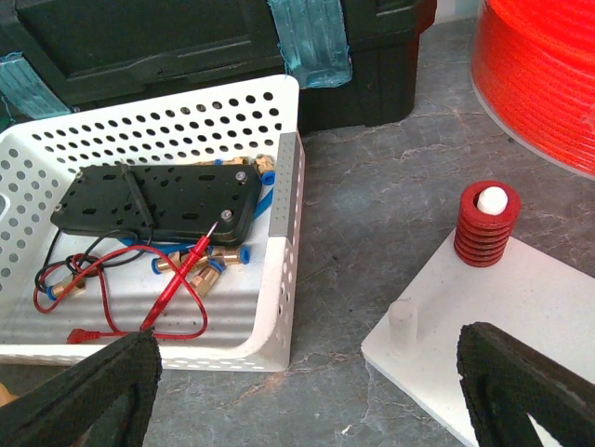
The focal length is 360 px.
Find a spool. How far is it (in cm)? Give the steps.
Pixel: (482, 233)
Opposite edges: (458, 213), (510, 233)
Size in pixels = sqrt((510 - 458)^2 + (233 - 213)^2) = 56 px
True size ≈ 2.9 cm
Depth = focal length * true size / size in pixels = 360 * 2.9 / 56 = 18.6 cm
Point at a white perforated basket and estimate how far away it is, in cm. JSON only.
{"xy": [243, 118], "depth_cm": 30.8}
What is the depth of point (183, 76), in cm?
27.4
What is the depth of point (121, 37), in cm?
25.4
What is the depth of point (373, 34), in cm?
24.4
